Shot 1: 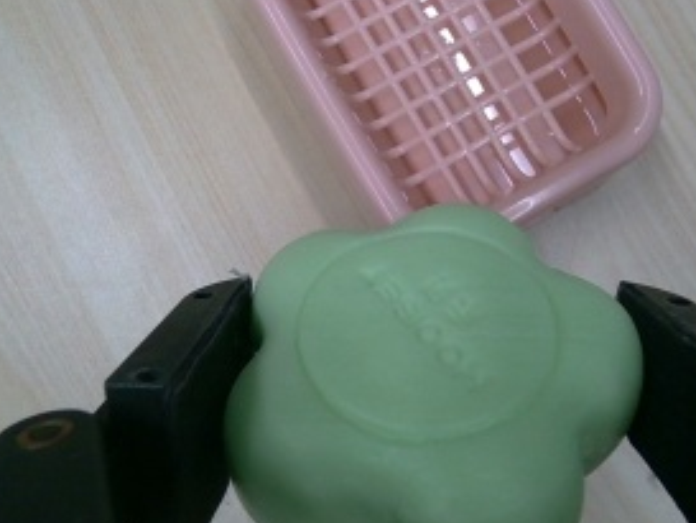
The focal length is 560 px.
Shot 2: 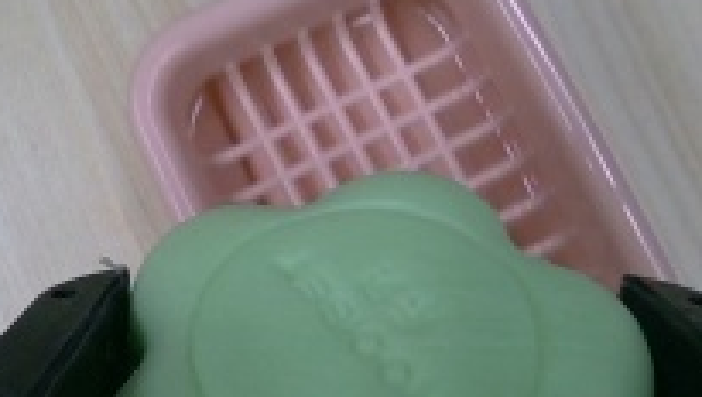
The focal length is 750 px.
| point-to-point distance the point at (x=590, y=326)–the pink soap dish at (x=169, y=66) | 104 millimeters. |
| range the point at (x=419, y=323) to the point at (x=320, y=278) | 11 millimeters. |
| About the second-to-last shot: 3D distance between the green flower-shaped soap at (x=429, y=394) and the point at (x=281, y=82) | 141 millimeters. |
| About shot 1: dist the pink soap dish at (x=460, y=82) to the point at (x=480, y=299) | 113 millimeters. |
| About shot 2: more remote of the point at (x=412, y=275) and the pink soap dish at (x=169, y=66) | The pink soap dish at (x=169, y=66). |
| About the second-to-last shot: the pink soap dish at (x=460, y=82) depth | 168 millimeters. |
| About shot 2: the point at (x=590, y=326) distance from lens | 78 millimeters. |
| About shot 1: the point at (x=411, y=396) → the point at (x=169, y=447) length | 30 millimeters. |
